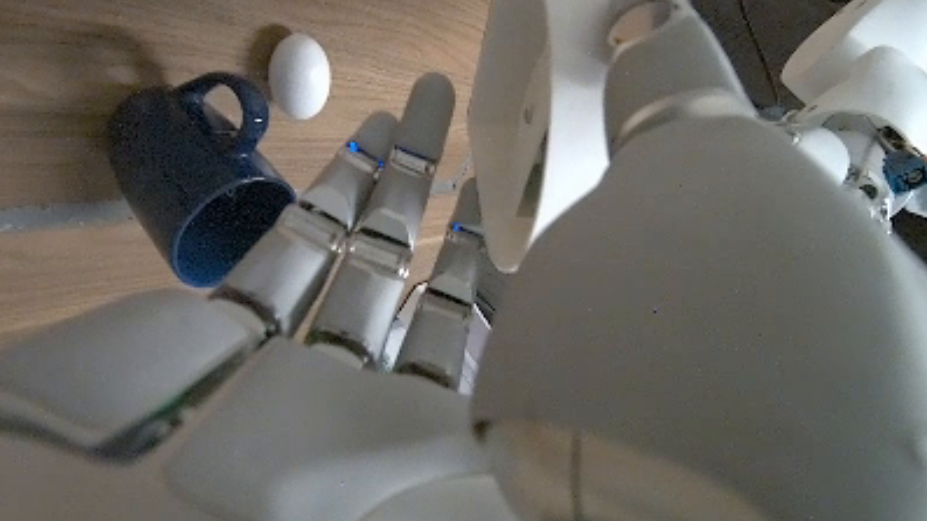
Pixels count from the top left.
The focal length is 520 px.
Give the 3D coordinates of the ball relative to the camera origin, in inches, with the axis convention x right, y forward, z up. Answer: [-4.7, 14.9, 5.0]
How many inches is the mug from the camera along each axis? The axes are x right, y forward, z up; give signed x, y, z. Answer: [-6.0, 11.6, 1.8]
